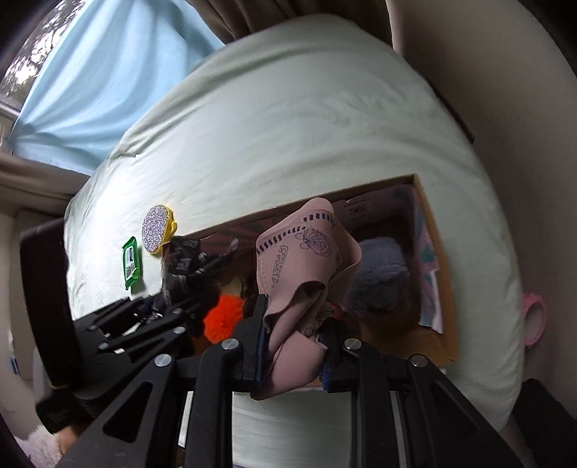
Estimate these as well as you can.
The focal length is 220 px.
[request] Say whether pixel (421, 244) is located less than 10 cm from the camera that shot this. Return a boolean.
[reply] false
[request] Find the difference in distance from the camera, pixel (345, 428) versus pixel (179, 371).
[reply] 14.9 cm
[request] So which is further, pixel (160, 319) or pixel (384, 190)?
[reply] pixel (384, 190)
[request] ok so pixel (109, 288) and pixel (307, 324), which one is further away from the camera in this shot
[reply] pixel (109, 288)
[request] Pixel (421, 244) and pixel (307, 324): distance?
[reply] 15.1 cm
